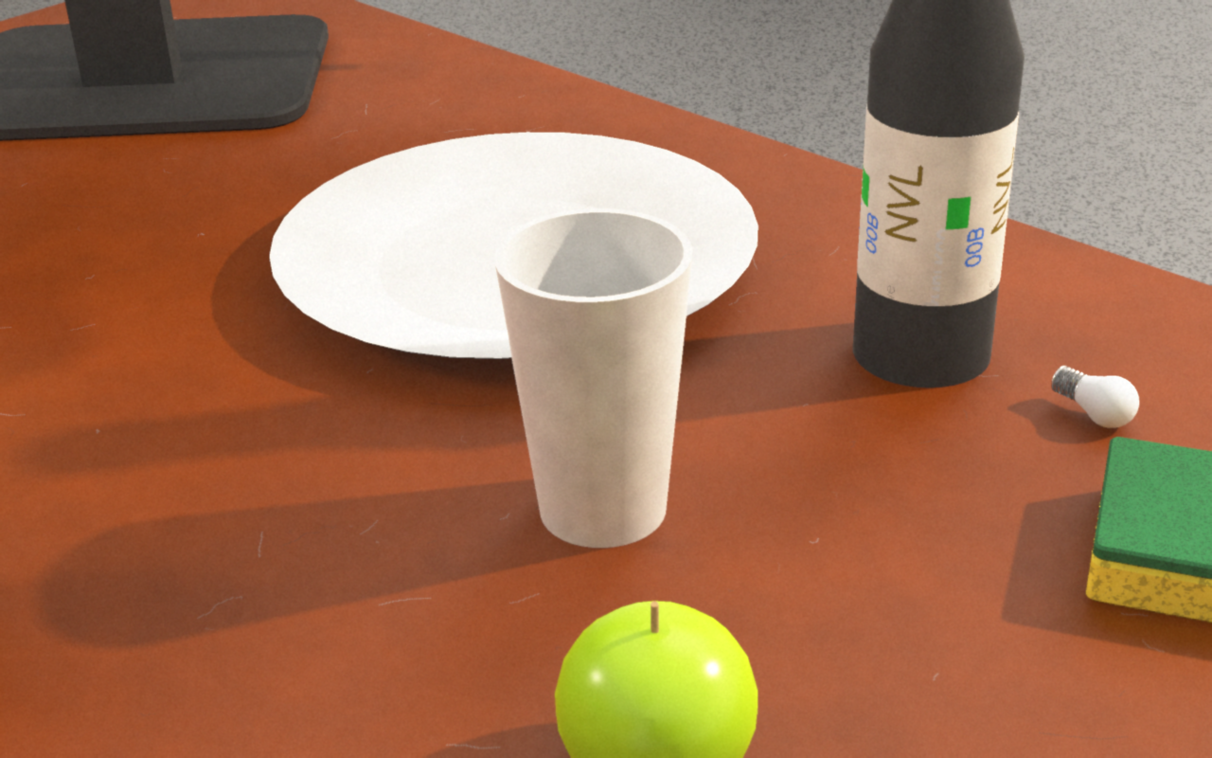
Which is the far one, point (x=568, y=666) or point (x=1018, y=19)? Reply in plain English. It would be point (x=1018, y=19).
In three-dimensional space, how far apart are the plate @ (x=449, y=219) and point (x=949, y=219)? Reply in plain English. Estimated: 28 centimetres.
What is the depth value of point (x=1044, y=471)? Reply in plain English. Approximately 64 centimetres.
What's the 3D distance the cup @ (x=597, y=365) to point (x=183, y=736)? Reply in plain English. I'd say 18 centimetres.
How far does point (x=183, y=736) lie from the point of view of this shot? Reply in plain English. Roughly 53 centimetres.
How much is the distance from the bulb @ (x=1098, y=396) to point (x=172, y=52)? Reply in plain English. About 60 centimetres.
What is the distance between the camera and the plate @ (x=449, y=219)? Reply in plain English. The depth is 84 centimetres.
